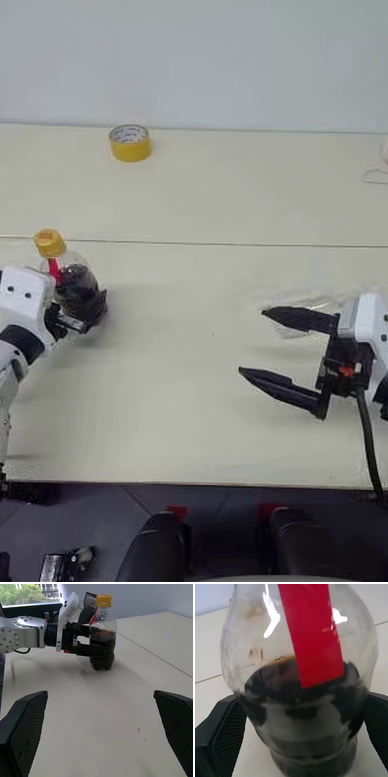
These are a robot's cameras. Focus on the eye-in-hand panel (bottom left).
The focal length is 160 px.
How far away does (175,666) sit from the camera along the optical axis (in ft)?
1.27

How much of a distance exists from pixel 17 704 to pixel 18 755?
0.076ft

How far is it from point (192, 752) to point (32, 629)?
0.31 metres

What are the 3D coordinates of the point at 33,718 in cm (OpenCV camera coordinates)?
(-3.1, 1.9, 7.6)

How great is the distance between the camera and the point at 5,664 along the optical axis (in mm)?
398

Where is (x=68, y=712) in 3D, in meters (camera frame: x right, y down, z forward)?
(-0.048, 0.054, 0.268)

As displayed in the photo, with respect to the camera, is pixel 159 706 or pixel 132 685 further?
pixel 132 685

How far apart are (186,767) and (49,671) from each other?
1.108 ft

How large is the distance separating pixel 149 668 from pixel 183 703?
1.038 feet

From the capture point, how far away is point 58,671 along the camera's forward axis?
37.0 cm

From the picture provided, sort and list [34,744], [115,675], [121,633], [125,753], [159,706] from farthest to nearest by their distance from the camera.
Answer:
[121,633], [115,675], [125,753], [159,706], [34,744]

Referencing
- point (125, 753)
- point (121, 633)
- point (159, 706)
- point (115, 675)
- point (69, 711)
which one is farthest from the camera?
point (121, 633)

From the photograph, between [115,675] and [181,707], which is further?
[115,675]

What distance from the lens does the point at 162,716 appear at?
3.83 inches

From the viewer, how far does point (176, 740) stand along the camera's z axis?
82 mm

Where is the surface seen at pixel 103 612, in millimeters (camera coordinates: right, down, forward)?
(13, -134, 315)

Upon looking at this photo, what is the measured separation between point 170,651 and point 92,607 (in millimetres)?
513

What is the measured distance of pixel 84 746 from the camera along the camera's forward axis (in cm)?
21.9

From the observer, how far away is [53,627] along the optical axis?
314mm

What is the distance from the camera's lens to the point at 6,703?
288 millimetres

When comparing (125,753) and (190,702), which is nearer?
(190,702)

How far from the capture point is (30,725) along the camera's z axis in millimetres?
73

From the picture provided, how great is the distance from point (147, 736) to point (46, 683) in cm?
21.8
